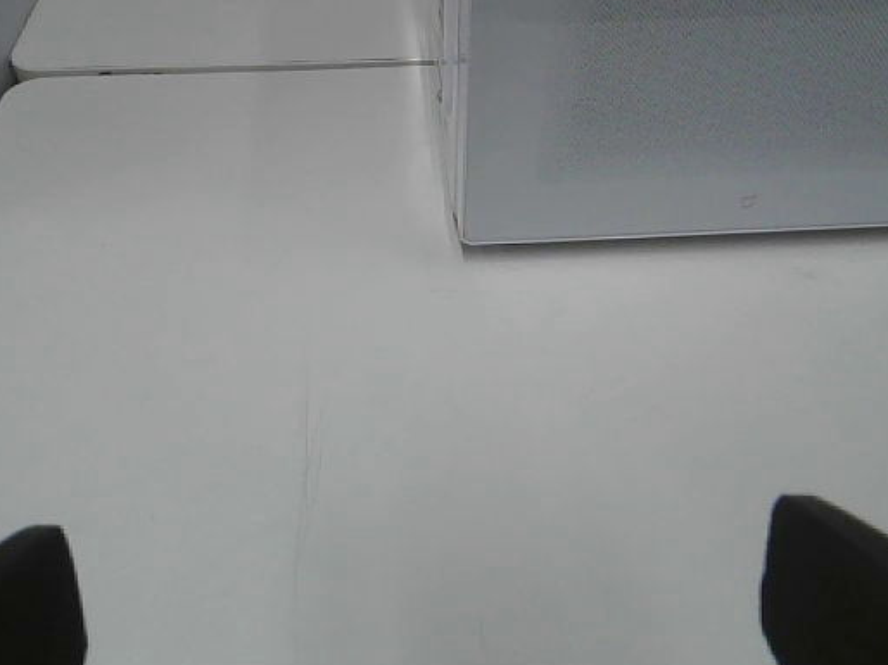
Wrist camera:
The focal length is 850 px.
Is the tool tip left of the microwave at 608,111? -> yes
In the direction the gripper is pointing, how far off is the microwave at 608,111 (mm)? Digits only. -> 407
